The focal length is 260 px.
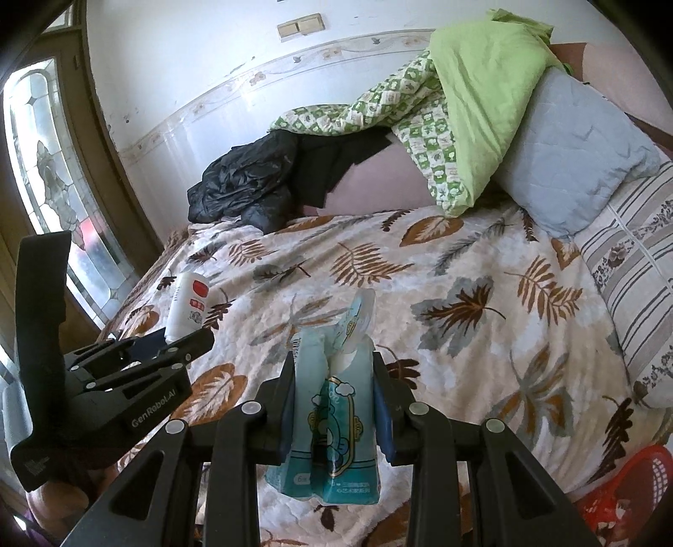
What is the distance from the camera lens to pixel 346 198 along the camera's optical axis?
0.70 metres

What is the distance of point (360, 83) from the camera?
0.70m

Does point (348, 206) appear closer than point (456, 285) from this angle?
No

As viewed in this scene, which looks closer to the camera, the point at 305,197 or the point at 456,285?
the point at 456,285

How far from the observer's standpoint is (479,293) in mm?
357

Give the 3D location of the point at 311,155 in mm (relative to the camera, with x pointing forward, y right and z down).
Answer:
(700, -62, -406)

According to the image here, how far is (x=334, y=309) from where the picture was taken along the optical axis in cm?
42.9

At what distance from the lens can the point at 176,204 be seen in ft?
3.60

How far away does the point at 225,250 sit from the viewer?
71.7 cm

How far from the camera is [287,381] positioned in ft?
0.31

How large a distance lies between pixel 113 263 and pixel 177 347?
118.4 centimetres

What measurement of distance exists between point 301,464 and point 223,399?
0.30 meters

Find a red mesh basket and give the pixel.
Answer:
[631,493]

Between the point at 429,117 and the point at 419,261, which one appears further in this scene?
the point at 429,117

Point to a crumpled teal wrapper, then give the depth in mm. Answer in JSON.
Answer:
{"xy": [332, 403], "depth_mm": 91}

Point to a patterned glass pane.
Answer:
(51, 168)

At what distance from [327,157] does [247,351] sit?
1.893ft

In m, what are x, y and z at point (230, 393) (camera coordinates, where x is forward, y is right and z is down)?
(0.338, -0.148, 0.151)

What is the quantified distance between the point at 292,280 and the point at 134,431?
17.58 inches

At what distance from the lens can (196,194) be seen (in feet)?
2.84
